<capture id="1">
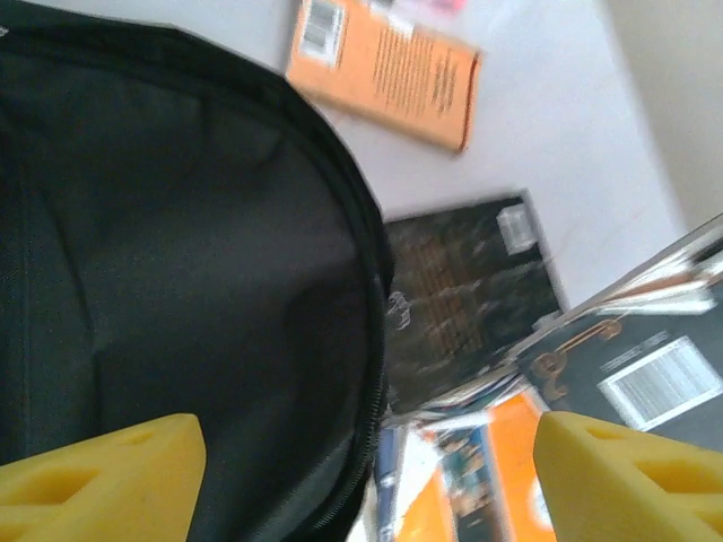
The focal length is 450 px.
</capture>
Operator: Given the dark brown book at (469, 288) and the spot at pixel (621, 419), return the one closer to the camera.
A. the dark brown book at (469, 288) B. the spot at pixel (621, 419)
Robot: B.
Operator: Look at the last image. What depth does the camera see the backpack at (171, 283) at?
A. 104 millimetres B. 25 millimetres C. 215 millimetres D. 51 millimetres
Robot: C.
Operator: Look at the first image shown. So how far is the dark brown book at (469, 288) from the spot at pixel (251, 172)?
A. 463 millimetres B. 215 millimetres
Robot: B.
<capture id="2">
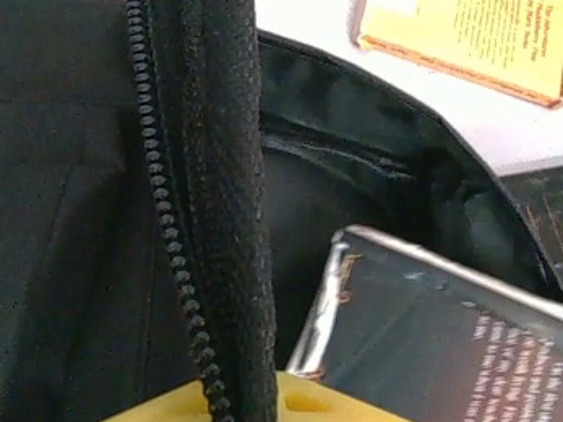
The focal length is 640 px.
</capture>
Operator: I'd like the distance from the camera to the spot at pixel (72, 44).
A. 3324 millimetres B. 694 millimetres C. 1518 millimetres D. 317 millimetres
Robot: D.
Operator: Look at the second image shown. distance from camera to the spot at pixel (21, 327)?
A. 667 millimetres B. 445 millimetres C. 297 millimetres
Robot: C.
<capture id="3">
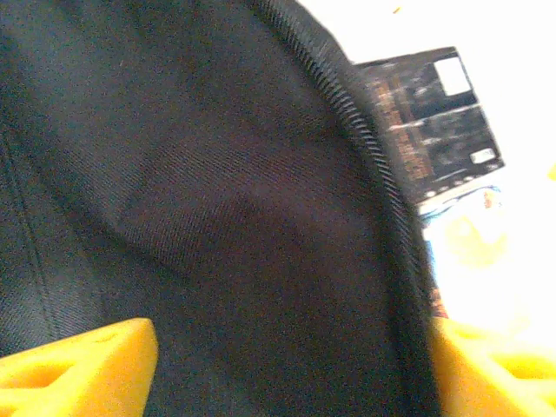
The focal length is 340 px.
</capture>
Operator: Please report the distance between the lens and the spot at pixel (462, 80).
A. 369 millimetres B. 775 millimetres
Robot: A.
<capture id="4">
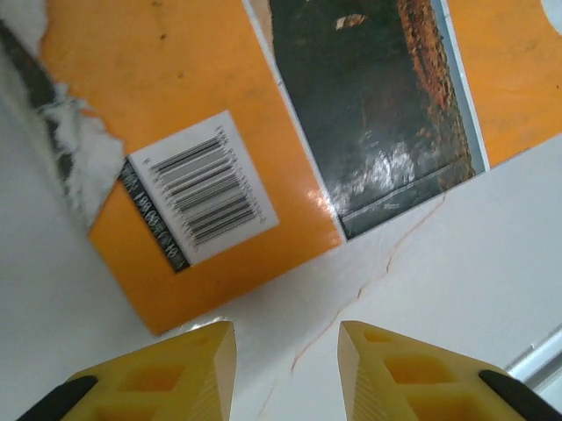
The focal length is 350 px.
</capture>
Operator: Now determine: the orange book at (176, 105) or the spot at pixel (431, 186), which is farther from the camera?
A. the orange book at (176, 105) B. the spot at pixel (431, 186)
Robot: B.
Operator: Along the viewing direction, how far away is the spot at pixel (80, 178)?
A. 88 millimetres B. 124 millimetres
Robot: A.
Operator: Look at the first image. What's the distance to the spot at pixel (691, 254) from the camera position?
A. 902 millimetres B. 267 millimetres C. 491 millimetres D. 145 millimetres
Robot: D.
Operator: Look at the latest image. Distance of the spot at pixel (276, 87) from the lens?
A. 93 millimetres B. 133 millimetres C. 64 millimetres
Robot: A.
